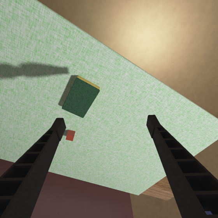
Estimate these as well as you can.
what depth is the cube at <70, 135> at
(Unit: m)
It's 0.415 m away.
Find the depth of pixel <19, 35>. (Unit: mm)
280 mm or so.
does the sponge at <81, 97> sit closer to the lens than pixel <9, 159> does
yes
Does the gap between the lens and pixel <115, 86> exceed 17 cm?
yes
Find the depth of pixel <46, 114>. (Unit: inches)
Maybe 15.6 in.
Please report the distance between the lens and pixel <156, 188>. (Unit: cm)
Pixel <156, 188> sits about 158.4 cm away.
